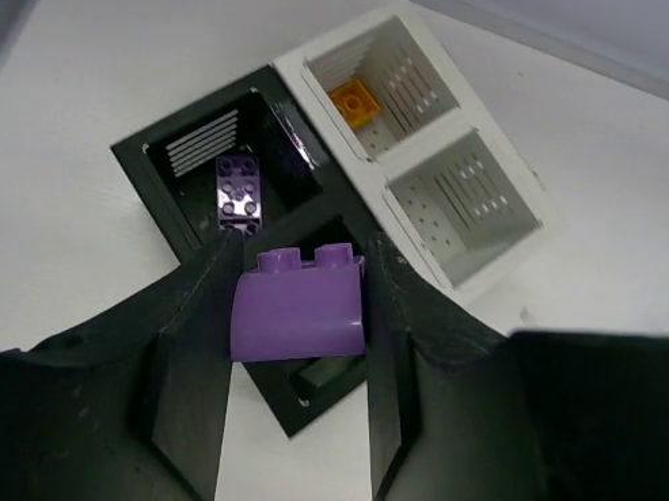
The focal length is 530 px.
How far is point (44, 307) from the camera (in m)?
0.39
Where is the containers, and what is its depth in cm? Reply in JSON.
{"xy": [430, 68], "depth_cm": 35.0}
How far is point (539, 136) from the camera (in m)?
0.50
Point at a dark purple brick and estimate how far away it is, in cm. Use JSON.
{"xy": [239, 188], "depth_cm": 39.2}
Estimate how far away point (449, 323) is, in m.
0.08
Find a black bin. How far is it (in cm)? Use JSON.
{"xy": [268, 397], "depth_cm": 27.9}
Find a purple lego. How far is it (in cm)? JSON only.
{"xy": [296, 319], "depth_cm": 12.2}
